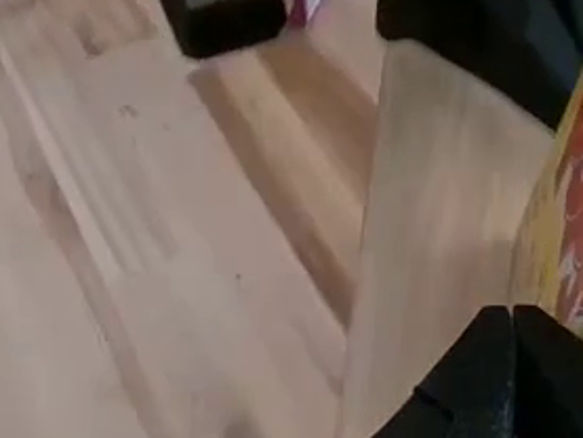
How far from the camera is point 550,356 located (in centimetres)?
7.9

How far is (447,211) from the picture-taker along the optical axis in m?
0.20

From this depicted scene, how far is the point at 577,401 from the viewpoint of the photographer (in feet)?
0.22

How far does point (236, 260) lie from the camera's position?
371 mm

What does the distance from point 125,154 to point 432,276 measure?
0.26m

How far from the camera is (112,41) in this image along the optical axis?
464 mm

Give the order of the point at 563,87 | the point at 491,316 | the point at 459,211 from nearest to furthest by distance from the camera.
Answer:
1. the point at 491,316
2. the point at 563,87
3. the point at 459,211

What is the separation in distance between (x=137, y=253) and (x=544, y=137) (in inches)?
9.20

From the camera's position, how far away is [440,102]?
22.6cm

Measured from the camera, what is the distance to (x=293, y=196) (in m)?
0.39

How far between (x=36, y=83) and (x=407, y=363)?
1.130 ft

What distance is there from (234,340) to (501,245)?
7.23 inches

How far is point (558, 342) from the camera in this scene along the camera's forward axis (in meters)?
0.08

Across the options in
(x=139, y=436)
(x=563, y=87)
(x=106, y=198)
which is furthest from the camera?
(x=106, y=198)

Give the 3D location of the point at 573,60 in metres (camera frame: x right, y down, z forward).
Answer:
(0.069, -0.039, 0.157)

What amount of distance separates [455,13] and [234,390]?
216 mm

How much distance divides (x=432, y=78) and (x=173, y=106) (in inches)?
9.08

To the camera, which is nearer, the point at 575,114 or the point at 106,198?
the point at 575,114

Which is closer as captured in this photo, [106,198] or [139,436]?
[139,436]

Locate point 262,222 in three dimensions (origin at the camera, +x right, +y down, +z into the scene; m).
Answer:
(-0.014, 0.002, 0.381)

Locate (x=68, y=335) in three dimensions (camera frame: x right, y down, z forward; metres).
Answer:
(-0.103, 0.056, 0.359)

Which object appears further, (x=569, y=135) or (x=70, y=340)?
(x=70, y=340)

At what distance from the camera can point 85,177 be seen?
40.9 centimetres
